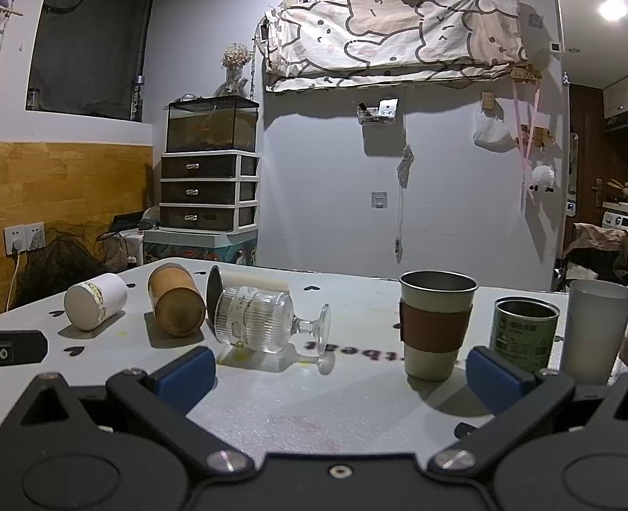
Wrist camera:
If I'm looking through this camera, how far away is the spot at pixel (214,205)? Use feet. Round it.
4
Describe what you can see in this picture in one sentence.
Several cups and containers, some upright and some lying on their sides, are on a white table in a room, with a dark gripper in the foreground and a drawer unit against the wall behind.
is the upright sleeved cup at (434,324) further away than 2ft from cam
no
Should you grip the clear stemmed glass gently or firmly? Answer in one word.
Gently
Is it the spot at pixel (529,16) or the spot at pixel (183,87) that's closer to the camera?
spot at pixel (529,16)
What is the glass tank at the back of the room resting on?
A white-framed unit with dark drawers
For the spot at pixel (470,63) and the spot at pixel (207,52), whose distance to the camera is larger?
spot at pixel (207,52)
